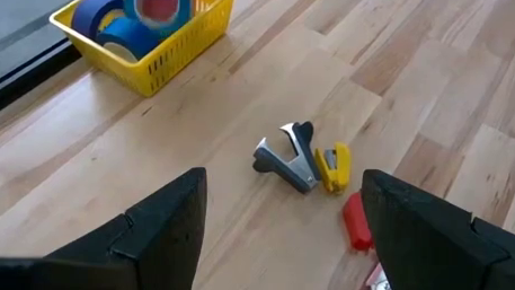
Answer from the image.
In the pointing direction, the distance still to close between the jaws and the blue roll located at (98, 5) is 256 mm.
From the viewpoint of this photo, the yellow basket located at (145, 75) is 318 mm away.
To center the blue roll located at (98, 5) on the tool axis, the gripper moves 153 mm left and 48 mm up.
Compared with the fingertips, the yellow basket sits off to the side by 104 mm left.
